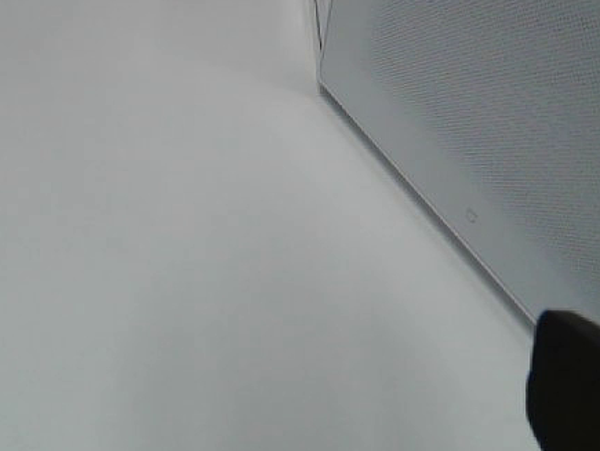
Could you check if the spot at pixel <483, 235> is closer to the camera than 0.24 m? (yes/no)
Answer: No
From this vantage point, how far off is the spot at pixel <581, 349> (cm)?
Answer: Close to 10.9 cm.
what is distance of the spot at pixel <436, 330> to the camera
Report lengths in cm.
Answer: 42.6 cm from the camera.
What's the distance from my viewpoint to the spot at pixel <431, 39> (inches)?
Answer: 16.3 in from the camera.
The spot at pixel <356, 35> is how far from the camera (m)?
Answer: Depth: 0.482 m.
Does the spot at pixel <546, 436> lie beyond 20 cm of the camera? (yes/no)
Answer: No
